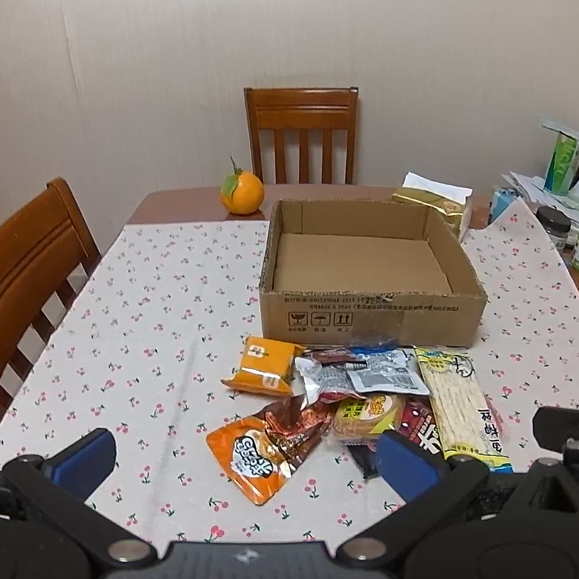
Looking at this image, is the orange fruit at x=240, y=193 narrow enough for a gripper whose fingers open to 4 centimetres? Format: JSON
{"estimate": false}
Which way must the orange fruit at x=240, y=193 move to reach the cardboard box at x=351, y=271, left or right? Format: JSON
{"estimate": "right"}
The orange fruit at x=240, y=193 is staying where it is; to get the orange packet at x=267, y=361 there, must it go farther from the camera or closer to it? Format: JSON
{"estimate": "farther"}
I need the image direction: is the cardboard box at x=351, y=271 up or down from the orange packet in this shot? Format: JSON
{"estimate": "up"}
